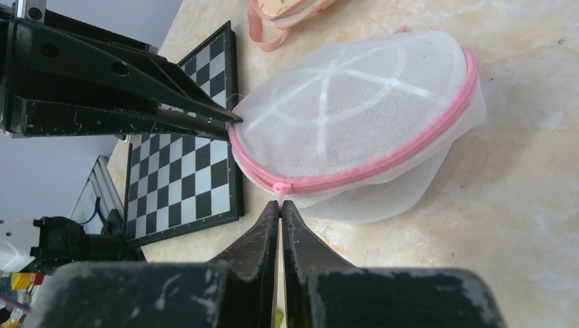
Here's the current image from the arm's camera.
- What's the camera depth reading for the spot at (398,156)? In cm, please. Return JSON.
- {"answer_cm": 15.3}
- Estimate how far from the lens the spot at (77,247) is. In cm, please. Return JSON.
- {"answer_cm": 47.9}
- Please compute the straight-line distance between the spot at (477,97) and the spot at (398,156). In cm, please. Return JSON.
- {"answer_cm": 5.6}
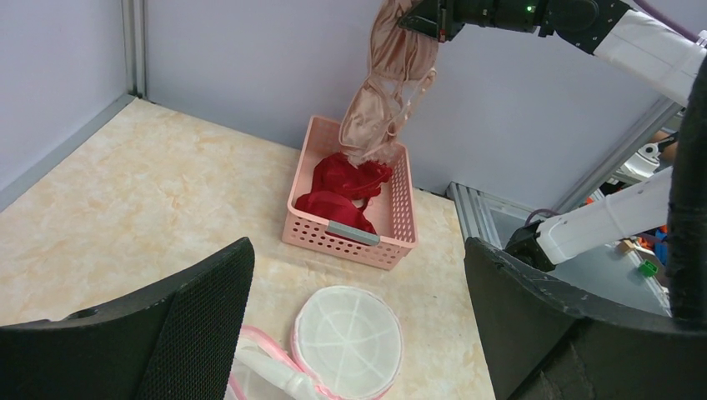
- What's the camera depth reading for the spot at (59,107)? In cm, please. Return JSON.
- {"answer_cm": 54.7}
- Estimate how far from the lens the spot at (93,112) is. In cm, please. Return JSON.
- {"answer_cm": 63.2}
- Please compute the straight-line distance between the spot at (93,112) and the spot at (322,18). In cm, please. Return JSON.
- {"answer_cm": 44.2}
